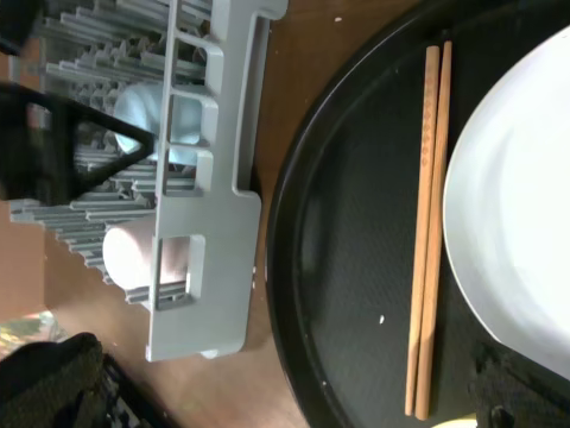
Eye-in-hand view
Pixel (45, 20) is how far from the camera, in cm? 57.6 centimetres
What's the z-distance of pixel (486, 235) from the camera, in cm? 22.3 centimetres
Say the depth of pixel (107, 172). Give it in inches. 10.3 inches
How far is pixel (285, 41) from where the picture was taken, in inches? 13.1 inches
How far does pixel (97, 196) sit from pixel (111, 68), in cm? 17.5 centimetres
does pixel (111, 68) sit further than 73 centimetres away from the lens nope
